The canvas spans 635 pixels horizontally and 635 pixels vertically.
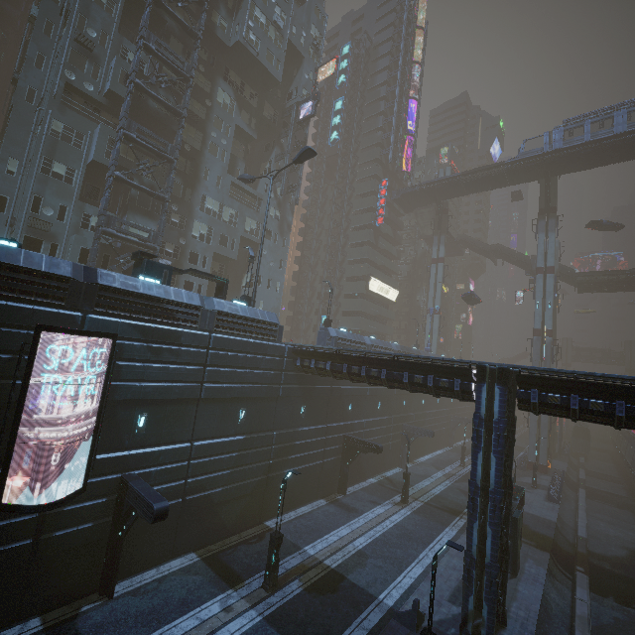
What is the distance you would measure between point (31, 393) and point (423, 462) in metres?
39.8

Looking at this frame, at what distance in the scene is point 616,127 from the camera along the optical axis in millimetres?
38250

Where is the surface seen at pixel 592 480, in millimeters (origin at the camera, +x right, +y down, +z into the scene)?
(39484, 23406, 45531)

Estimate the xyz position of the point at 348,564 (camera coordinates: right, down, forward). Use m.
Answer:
(1.78, 14.05, 18.09)

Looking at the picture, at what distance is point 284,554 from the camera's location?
1823cm

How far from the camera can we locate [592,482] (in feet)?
146

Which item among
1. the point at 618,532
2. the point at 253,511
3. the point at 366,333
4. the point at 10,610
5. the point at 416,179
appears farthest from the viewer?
the point at 416,179

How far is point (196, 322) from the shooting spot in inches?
696

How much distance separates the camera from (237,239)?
36125 mm

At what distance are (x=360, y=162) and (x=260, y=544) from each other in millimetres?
57535

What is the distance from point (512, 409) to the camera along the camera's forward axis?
15.8 meters

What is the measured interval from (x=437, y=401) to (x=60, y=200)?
48.2m

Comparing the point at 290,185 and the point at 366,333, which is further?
the point at 366,333

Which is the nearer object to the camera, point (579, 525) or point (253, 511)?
point (253, 511)

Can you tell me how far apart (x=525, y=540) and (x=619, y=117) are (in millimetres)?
48012

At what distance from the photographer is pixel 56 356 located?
12812 mm

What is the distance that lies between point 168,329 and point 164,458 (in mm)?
6501

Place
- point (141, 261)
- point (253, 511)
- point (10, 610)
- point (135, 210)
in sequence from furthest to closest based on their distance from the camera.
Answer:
1. point (135, 210)
2. point (253, 511)
3. point (141, 261)
4. point (10, 610)

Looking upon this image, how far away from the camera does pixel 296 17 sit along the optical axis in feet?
140

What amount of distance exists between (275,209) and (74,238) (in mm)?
22611

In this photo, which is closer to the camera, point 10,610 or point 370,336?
point 10,610

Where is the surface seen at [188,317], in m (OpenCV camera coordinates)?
(-7.01, 0.03, 17.19)

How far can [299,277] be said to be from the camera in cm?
5869
